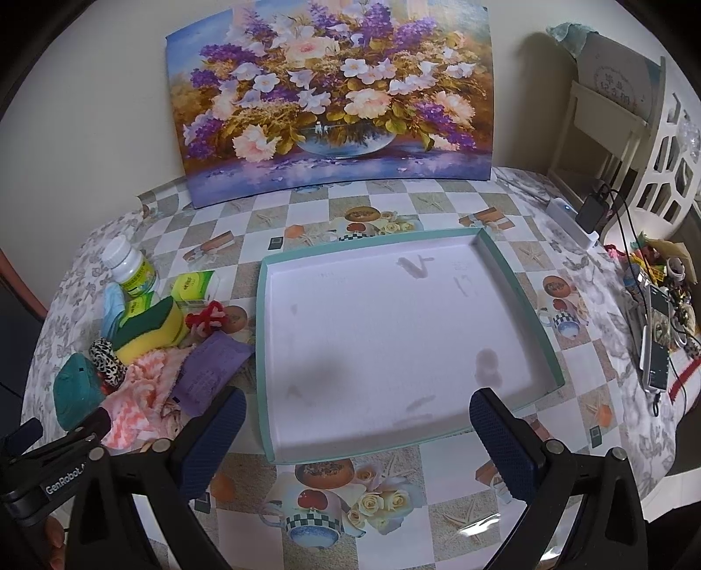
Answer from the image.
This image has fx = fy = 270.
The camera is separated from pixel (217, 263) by 14 in.
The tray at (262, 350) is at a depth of 10 in.
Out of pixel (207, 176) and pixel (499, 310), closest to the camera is pixel (499, 310).
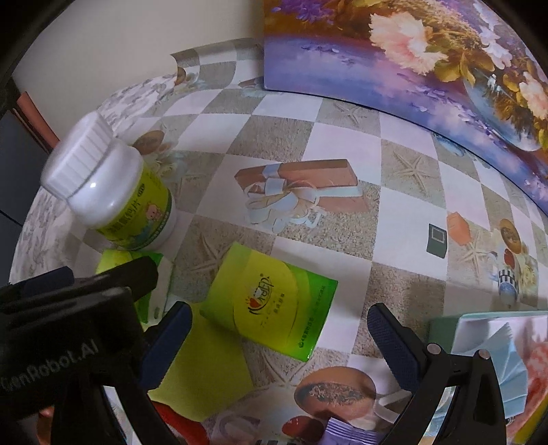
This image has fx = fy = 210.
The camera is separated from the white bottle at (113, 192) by 3 in.
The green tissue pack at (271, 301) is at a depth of 4 in.
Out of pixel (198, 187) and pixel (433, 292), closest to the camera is pixel (433, 292).
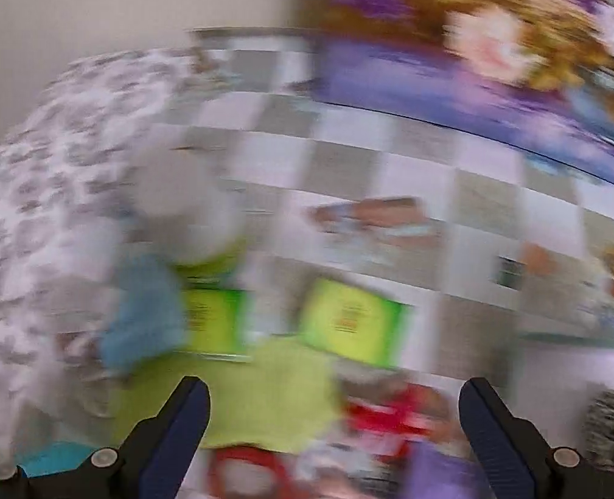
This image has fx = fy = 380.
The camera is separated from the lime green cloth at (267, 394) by 9 in.
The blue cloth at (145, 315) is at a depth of 9 in.
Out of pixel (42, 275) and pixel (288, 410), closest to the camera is pixel (288, 410).
